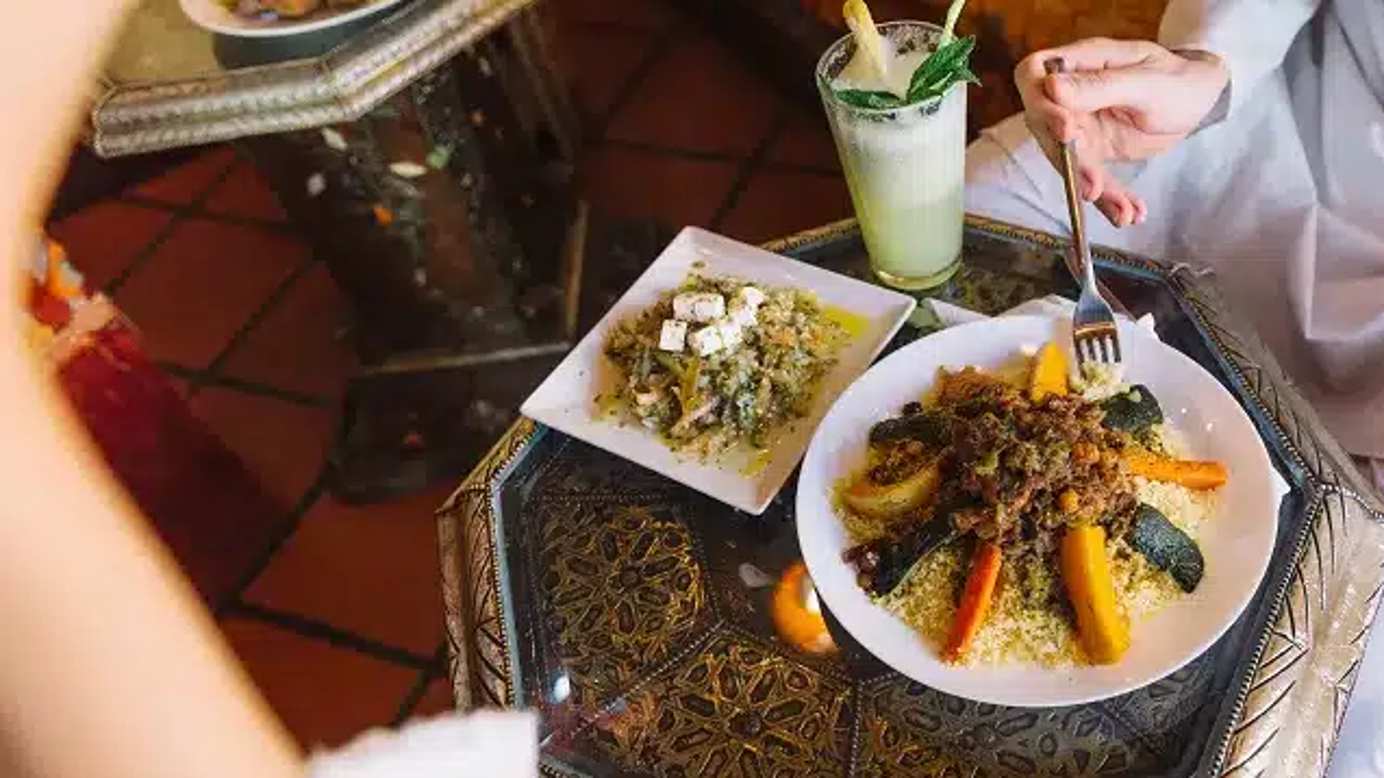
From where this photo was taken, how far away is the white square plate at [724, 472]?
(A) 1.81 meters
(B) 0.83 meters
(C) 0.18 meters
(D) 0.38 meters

(B) 0.83 meters

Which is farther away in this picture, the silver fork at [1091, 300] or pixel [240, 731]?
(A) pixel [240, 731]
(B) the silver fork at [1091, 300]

(B) the silver fork at [1091, 300]

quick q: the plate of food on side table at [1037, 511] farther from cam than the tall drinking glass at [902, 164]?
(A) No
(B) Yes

(A) No

